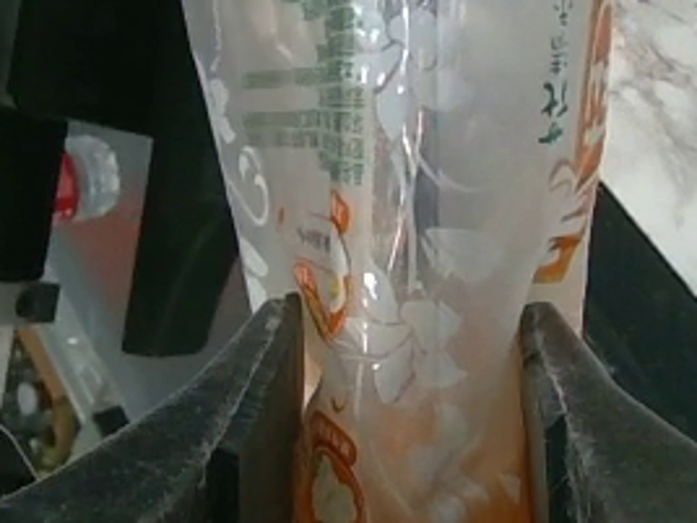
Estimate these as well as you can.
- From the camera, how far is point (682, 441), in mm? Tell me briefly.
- From the viewpoint of this photo, point (682, 441) is 89 mm away.
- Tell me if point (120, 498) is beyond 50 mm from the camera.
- yes
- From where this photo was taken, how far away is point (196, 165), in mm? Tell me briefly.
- The distance from the camera to point (196, 165) is 230 mm.
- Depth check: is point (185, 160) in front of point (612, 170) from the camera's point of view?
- yes
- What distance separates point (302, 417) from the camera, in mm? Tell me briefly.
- Looking through the camera, point (302, 417) is about 107 mm away.
